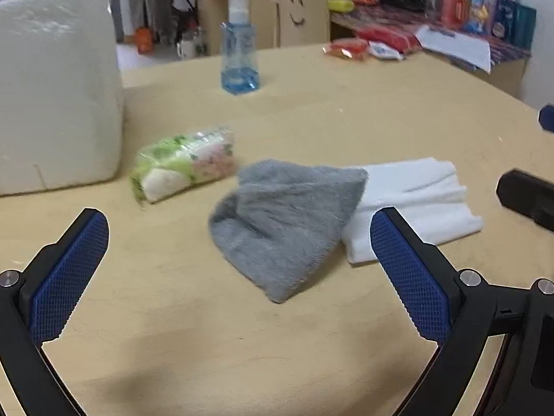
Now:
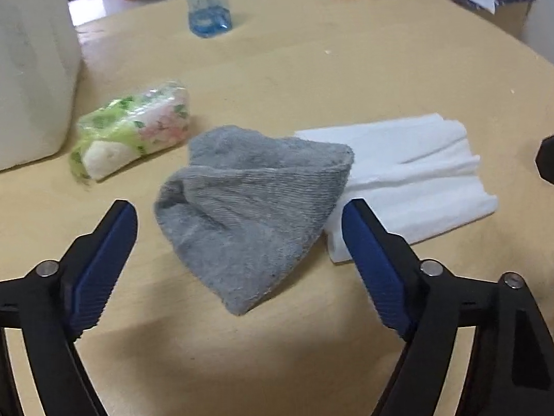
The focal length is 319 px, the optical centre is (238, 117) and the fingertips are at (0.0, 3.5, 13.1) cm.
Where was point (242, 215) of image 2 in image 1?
[284, 222]
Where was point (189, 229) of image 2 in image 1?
[238, 237]
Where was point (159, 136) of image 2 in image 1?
[208, 169]
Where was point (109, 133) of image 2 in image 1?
[168, 162]
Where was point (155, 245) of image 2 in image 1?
[206, 251]
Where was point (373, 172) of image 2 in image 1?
[381, 196]
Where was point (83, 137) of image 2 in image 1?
[142, 165]
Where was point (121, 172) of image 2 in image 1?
[173, 197]
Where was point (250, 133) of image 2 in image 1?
[288, 164]
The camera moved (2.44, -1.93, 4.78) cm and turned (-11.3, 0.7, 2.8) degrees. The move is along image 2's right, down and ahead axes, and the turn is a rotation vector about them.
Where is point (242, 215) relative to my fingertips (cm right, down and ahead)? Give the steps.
Match in image 1: (284, 222)
Lens distortion: small
Corrected for the turn = (284, 222) rotated by (11.3, -0.7, -2.8) degrees = (282, 153)
Parallax in y = 153 - 215 = -62 px
Pixels from centre = 153 - 117 = 36 px
Depth = (focal length × move down - pixels from centre × move ahead) / parallax = (319 × (-1.93) - 36 × 4.78) / (-62) = (-615.67 - 172.08) / (-62) = -787.75 / (-62) = 12.7 cm
Right of the camera = (x - centre x) × depth / focal length = (242 - 238) × 12.7 / 319 = 0.2 cm
Down from the camera = (y - centre y) × depth / focal length = (215 - 117) × 12.7 / 319 = 3.9 cm
Offset = (right, down, depth) - fingertips = (0.2, 3.9, 12.7) - (0.0, 3.5, 13.1) = (0.2, 0.4, -0.4) cm
Would the fingertips close on that exact spot? yes
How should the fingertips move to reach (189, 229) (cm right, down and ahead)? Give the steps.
Match in image 1: (238, 237)
Lens distortion: small
Corrected for the turn = (238, 237) rotated by (11.3, -0.7, -2.8) degrees = (238, 169)
Parallax in y = 169 - 229 = -60 px
Pixels from centre = 169 - 117 = 52 px
Depth = (focal length × move down - pixels from centre × move ahead) / parallax = (319 × (-1.93) - 52 × 4.78) / (-60) = (-615.67 - 248.56) / (-60) = -864.23 / (-60) = 14.4 cm
Right of the camera ≈ -2.3 cm
Down from the camera ≈ 5.3 cm
Offset = (right, down, depth) - fingertips = (-2.3, 5.3, 14.4) - (0.0, 3.5, 13.1) = (-2.3, 1.8, 1.3) cm
Would the fingertips close on that exact spot? no
